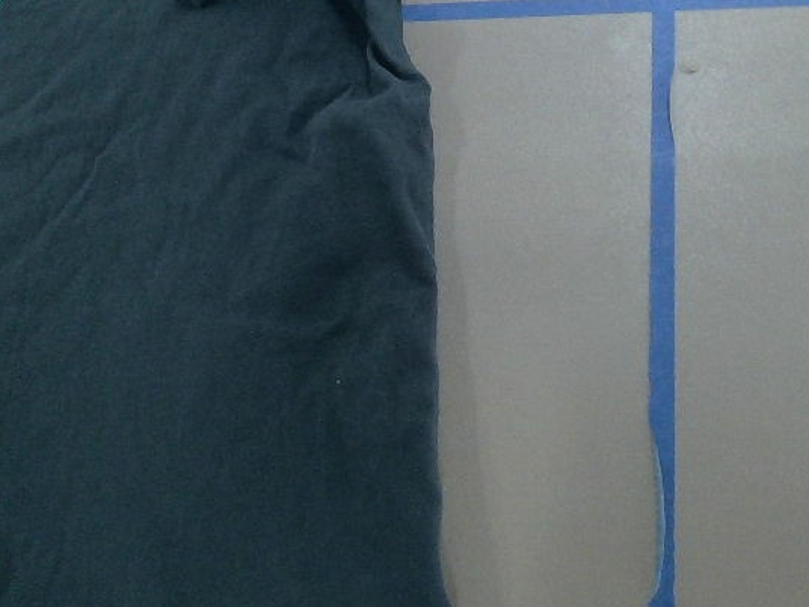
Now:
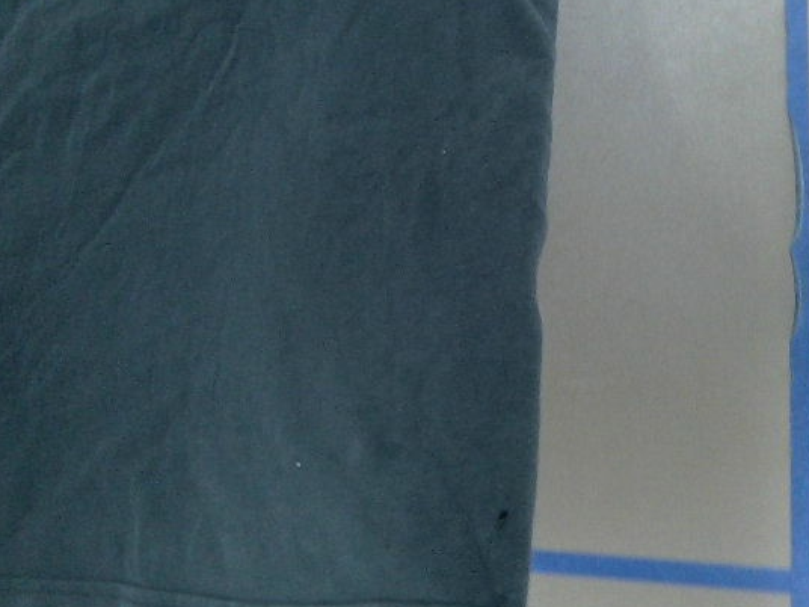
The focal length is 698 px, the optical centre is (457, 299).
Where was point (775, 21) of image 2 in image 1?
[638, 315]
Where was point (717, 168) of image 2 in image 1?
[565, 489]
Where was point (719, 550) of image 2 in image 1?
out of view
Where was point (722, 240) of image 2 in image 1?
[567, 585]
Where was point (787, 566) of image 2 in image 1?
out of view
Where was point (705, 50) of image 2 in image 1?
[559, 342]
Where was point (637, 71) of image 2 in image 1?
[481, 361]
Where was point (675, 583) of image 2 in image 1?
out of view
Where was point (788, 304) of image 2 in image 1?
out of view
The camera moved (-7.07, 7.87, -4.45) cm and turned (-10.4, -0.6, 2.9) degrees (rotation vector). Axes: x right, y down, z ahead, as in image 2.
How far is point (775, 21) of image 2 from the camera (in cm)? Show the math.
In image 1: (638, 315)
Lens distortion: small
With the camera's turn undone = (638, 315) rotated by (10.4, 0.6, -2.9) degrees = (646, 178)
Parallax in y = 178 - 21 = 157 px
Pixels from centre = 178 - 299 = -121 px
Depth = (focal length * move down - pixels from centre * move ahead) / parallax = (698 * 7.87 - (-121) * (-4.45)) / 157 = (5493.26 - 538.45) / 157 = 4954.81 / 157 = 31.6 cm
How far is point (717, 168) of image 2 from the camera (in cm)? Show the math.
In image 1: (565, 489)
Lens distortion: small
With the camera's turn undone = (565, 489) rotated by (10.4, 0.6, -2.9) degrees = (575, 353)
Parallax in y = 353 - 168 = 185 px
Pixels from centre = 353 - 299 = 54 px
Depth = (focal length * move down - pixels from centre * move ahead) / parallax = (698 * 7.87 - 54 * (-4.45)) / 185 = (5493.26 - (-240.3)) / 185 = 5733.56 / 185 = 31.0 cm
